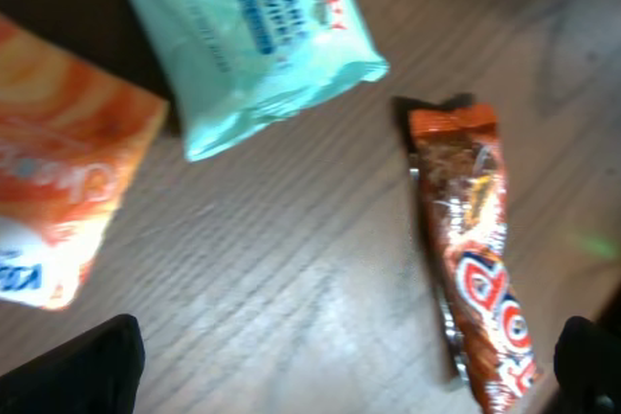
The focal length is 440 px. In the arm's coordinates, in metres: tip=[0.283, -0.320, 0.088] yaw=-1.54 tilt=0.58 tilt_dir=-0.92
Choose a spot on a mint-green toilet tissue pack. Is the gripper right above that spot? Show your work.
Mint-green toilet tissue pack: pixel (245, 6)
Going straight down, the gripper lands at: (234, 240)
Error right in the picture ≈ -0.002 m
Error up in the picture ≈ 0.083 m
Picture right, in the arm's axes = (cos(yaw), sin(yaw)) = (cos(-1.54), sin(-1.54)) = (0.031, -1.000)
Picture up, in the arm's axes = (-sin(yaw), cos(yaw)) = (1.000, 0.031)
Move = error right × picture right + error up × picture up = -0.002 × (0.031, -1.000) + 0.083 × (1.000, 0.031) = (0.083, 0.005) m
Target = tip + move = (0.283, -0.320) + (0.083, 0.005) = (0.366, -0.315) m
Distance to move = √(0.083² + 0.005²) = 0.083 m
Lined up (within 0.02 m)? 0.083 ≥ 0.02, so no
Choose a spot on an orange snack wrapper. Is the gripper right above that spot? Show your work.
Orange snack wrapper: pixel (36, 127)
Going straight down, the gripper lands at: (234, 240)
Error right in the picture ≈ -0.060 m
Error up in the picture ≈ 0.045 m
Picture right, in the arm's axes = (cos(yaw), sin(yaw)) = (cos(-1.54), sin(-1.54)) = (0.031, -1.000)
Picture up, in the arm's axes = (-sin(yaw), cos(yaw)) = (1.000, 0.031)
Move = error right × picture right + error up × picture up = -0.060 × (0.031, -1.000) + 0.045 × (1.000, 0.031) = (0.043, 0.061) m
Target = tip + move = (0.283, -0.320) + (0.043, 0.061) = (0.326, -0.259) m
Distance to move = √(0.043² + 0.061²) = 0.075 m
Lined up (within 0.02 m)? 0.075 ≥ 0.02, so no
